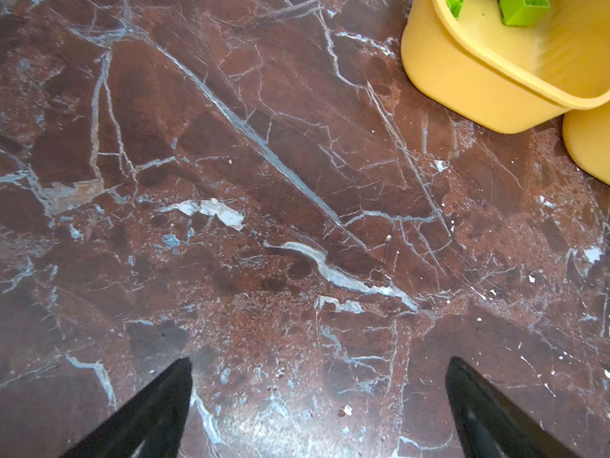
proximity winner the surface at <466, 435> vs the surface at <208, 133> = surface at <466, 435>
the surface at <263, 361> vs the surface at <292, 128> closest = surface at <263, 361>
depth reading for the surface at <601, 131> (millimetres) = 206
